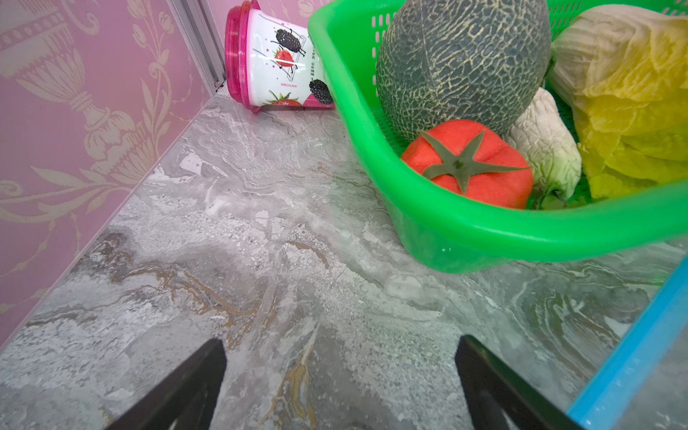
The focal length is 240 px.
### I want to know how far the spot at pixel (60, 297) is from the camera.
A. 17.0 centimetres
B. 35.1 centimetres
A. 17.0 centimetres

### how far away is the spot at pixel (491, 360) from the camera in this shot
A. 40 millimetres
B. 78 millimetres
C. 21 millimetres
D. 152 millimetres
B. 78 millimetres

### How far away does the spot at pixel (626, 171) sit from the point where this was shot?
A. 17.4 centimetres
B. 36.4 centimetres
A. 17.4 centimetres

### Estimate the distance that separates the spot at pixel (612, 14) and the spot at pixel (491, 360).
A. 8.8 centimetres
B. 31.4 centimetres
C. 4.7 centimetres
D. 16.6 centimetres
B. 31.4 centimetres

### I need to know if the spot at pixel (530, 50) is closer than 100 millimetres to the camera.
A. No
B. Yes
A. No

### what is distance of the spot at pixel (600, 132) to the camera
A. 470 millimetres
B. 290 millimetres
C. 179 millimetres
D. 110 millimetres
C. 179 millimetres

